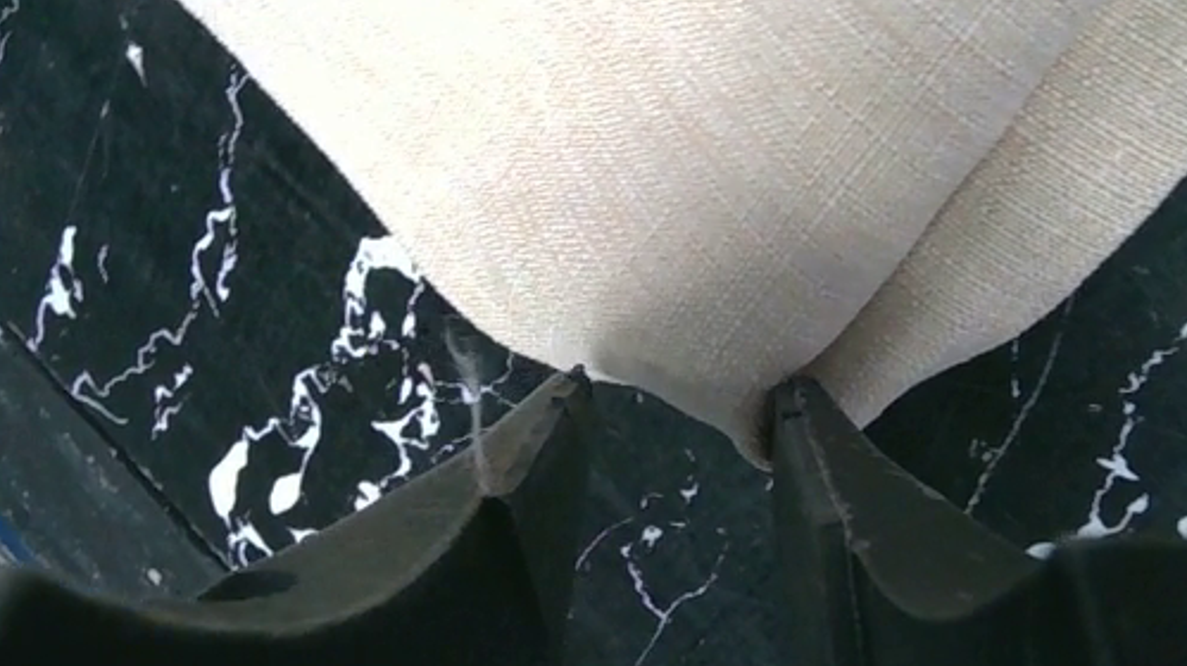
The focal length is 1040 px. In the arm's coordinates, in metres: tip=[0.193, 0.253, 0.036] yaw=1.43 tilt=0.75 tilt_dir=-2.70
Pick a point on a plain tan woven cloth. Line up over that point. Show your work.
Plain tan woven cloth: at (764, 1)
Going straight down, the gripper lands at: (708, 371)
Offset right in the image ≈ 0.008 m
Offset up in the image ≈ 0.055 m
Image right, in the arm's axes = (cos(yaw), sin(yaw)) = (cos(1.43), sin(1.43)) = (0.140, 0.990)
Image up, in the arm's axes = (-sin(yaw), cos(yaw)) = (-0.990, 0.140)
Move = offset right × image right + offset up × image up = 0.008 × (0.140, 0.990) + 0.055 × (-0.990, 0.140) = (-0.053, 0.016) m
Goal = tip + move = (0.193, 0.253) + (-0.053, 0.016) = (0.140, 0.269) m
Length of the move = √((-0.053)² + 0.016²) = 0.055 m
Lined up already (within 0.02 m)? 0.055 ≥ 0.02, so no
